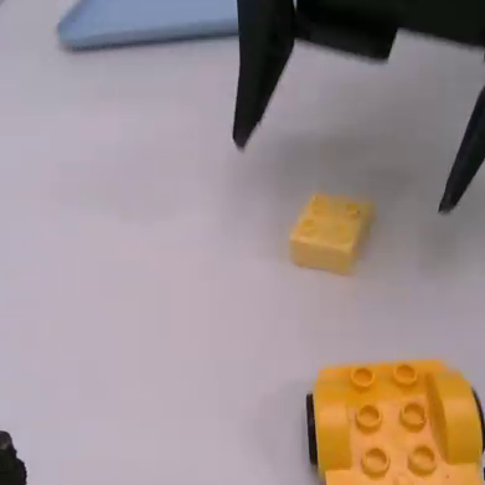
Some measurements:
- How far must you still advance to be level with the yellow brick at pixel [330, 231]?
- 158 mm
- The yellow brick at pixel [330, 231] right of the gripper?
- yes
